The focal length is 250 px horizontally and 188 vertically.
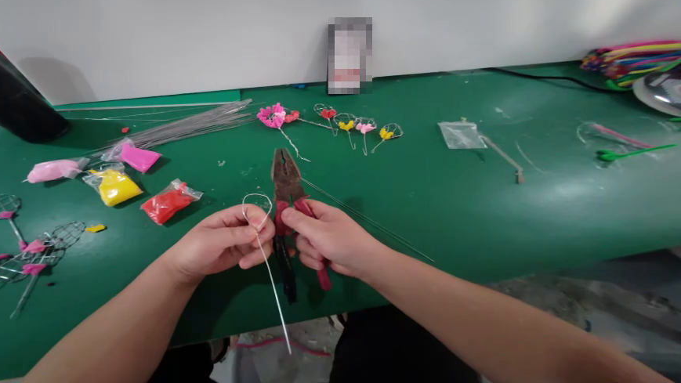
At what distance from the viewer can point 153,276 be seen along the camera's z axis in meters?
0.205

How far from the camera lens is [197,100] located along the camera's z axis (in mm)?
433

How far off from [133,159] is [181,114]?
0.168 meters

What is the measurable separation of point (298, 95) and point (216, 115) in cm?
19.0

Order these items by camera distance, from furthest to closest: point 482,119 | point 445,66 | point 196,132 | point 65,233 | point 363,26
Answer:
point 445,66
point 482,119
point 363,26
point 196,132
point 65,233

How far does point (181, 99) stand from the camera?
1.391 ft

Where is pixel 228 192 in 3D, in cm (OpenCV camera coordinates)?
(-16.6, 0.5, 34.7)

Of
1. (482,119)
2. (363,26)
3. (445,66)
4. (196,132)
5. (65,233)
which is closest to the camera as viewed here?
(65,233)

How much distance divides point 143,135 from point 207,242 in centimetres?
34.0

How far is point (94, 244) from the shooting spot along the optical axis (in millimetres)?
259

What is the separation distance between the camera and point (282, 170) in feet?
0.826

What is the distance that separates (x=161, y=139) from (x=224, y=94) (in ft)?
0.649

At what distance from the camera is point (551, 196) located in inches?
20.78

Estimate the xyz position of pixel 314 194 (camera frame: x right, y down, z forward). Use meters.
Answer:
(-0.039, 0.006, 0.384)

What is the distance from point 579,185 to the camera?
21.79 inches

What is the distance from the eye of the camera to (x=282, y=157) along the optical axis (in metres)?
0.250

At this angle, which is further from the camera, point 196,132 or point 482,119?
point 482,119

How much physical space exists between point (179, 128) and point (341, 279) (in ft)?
1.359

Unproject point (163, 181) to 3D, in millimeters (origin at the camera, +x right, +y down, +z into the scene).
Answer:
(-272, -15, 327)

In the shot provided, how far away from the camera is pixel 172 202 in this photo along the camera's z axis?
0.959 ft

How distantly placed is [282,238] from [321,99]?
413mm

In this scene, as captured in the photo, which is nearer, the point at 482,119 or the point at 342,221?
the point at 342,221

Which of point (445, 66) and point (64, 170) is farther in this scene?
point (445, 66)
